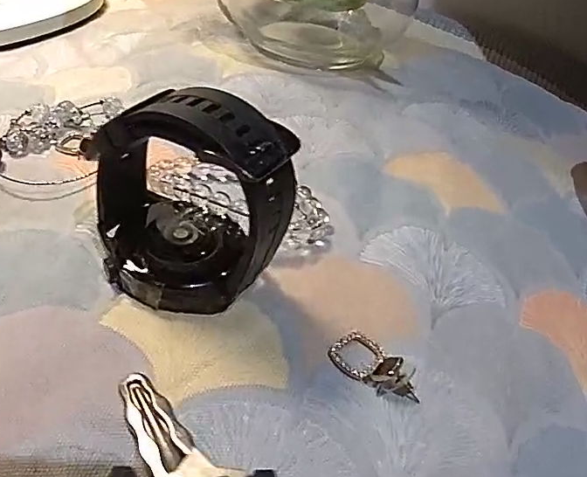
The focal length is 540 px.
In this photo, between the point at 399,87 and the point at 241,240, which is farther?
the point at 399,87

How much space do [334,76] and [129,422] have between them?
254mm

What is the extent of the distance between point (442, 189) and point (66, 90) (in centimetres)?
19.9

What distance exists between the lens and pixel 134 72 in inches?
11.44

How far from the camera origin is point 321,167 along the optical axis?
0.781 feet

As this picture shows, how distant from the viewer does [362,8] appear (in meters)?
0.33

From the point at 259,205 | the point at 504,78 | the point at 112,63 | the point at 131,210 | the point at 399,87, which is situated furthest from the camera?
the point at 504,78

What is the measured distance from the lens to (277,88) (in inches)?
11.60

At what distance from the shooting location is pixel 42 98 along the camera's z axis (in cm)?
26.0

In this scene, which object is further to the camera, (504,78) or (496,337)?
(504,78)

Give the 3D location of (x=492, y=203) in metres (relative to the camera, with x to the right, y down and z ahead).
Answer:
(0.095, -0.020, 0.245)

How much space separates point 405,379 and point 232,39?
26.4cm

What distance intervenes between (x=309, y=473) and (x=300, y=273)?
74mm

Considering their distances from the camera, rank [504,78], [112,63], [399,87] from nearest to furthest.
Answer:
[112,63]
[399,87]
[504,78]

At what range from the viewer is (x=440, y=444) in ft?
0.47

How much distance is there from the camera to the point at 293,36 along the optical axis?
1.112 ft

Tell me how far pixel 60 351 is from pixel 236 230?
0.232ft

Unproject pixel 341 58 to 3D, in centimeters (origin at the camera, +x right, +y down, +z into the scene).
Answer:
(3.3, -11.6, 33.3)

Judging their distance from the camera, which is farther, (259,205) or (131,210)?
(131,210)

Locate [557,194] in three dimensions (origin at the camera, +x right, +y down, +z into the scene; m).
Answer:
(0.144, -0.030, 0.268)

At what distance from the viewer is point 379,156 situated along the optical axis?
0.26m

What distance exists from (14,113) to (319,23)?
0.637ft

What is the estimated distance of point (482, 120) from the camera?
0.31 m
